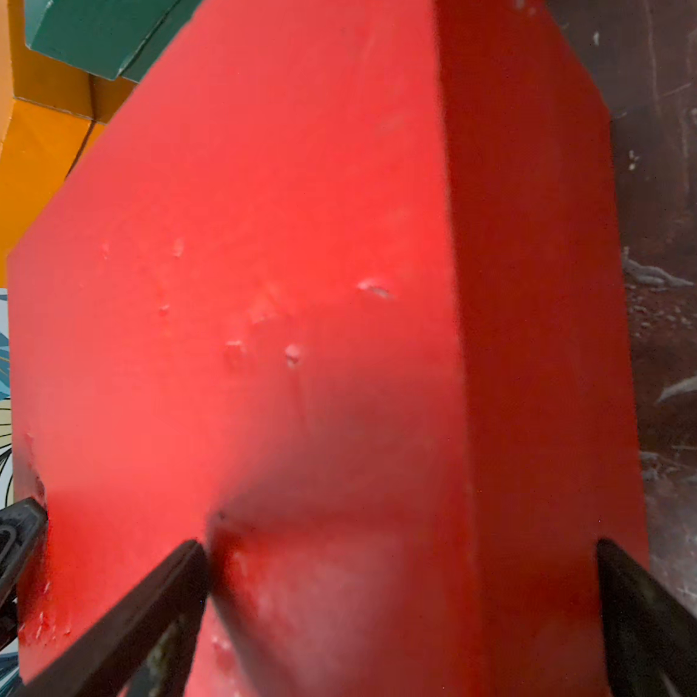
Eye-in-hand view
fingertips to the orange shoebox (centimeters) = 33
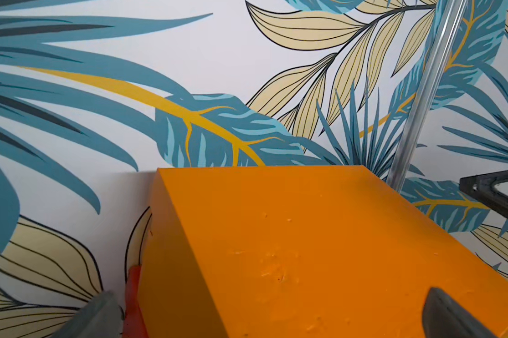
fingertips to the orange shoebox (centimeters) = 17
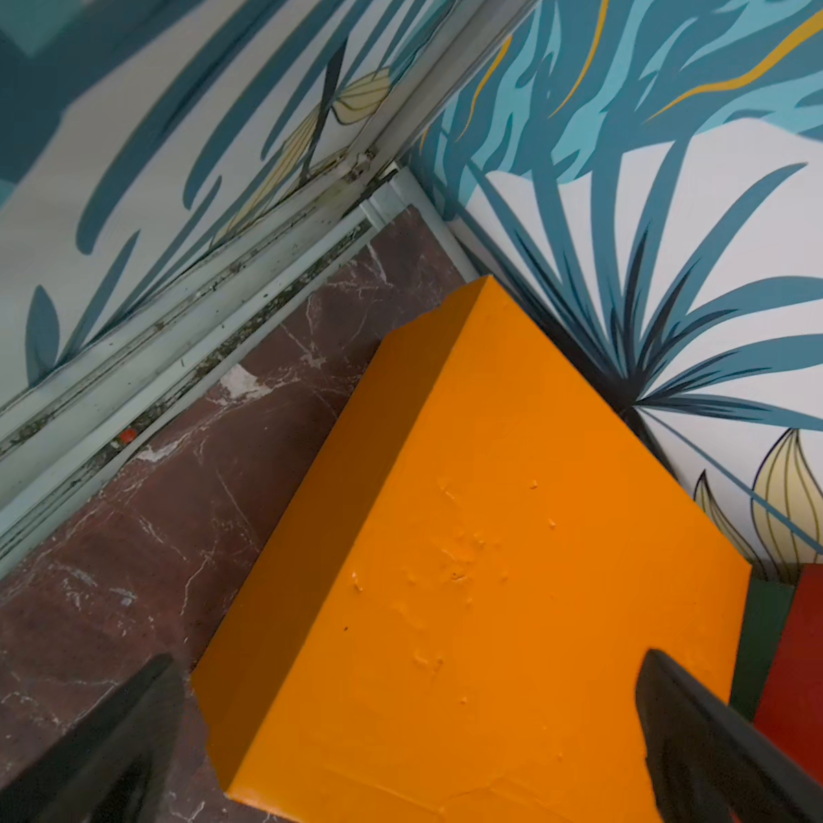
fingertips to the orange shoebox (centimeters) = 16
